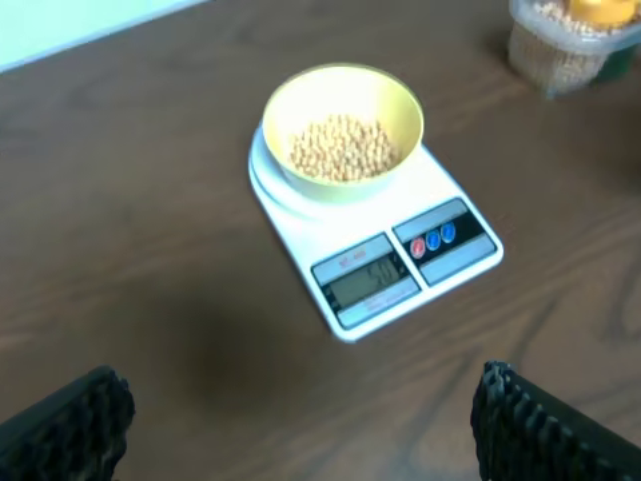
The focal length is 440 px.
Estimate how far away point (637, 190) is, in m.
0.385
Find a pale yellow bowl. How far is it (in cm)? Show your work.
Pixel: (350, 88)
Edges: (291, 77), (390, 176)
Size in pixels = √((390 − 291)² + (176 − 77)²) = 140 px
True size ≈ 11.2 cm
Distance = focal length × true size / size in pixels = 440 × 11.2 / 140 = 35.2 cm
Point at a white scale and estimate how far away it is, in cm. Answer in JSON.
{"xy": [386, 249], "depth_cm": 33.7}
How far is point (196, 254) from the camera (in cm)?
36.4
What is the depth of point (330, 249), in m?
0.337
